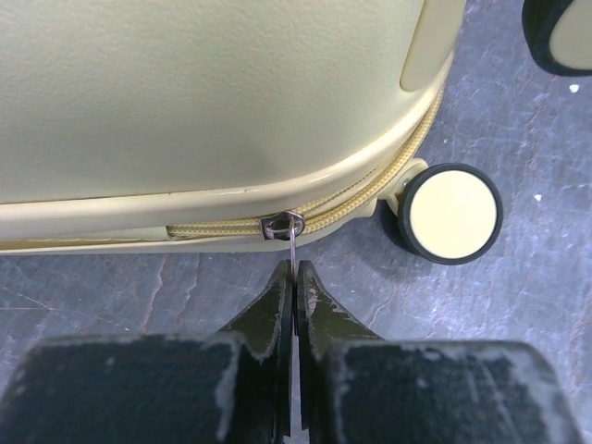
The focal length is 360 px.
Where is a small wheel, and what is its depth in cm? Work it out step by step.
Location: (450, 212)
Edge pixels: (398, 214), (502, 214)
Span in the image = 502 − 398 = 104 px
Actual span ≈ 5.5 cm
Depth = focal length × actual span ÷ span in the image = 360 × 5.5 ÷ 104 = 19.0 cm
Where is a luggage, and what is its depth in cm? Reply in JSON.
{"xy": [169, 124], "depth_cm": 8.8}
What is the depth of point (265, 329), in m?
0.080
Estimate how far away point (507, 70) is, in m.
0.275
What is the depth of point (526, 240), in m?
0.239
